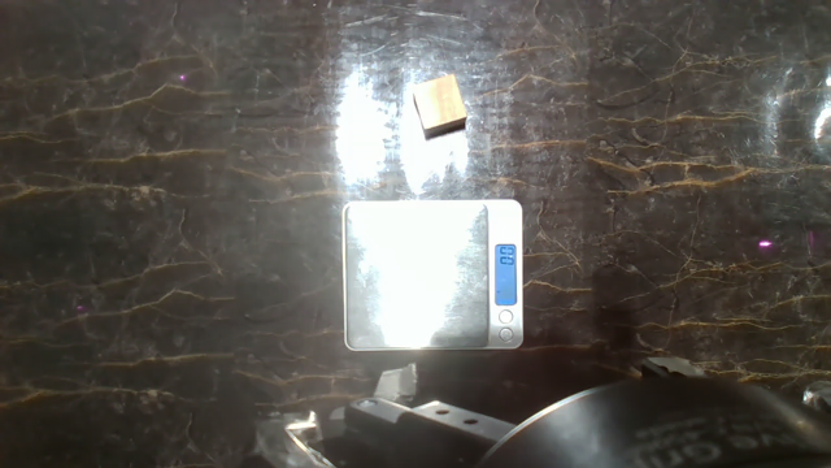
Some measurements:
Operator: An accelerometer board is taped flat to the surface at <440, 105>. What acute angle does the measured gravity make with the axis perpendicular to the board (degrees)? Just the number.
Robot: 6
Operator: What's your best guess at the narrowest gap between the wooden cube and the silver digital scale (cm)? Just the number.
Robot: 4.6
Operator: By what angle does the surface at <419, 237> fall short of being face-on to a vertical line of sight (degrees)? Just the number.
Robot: 2
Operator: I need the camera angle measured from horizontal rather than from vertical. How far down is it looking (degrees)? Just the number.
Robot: 88
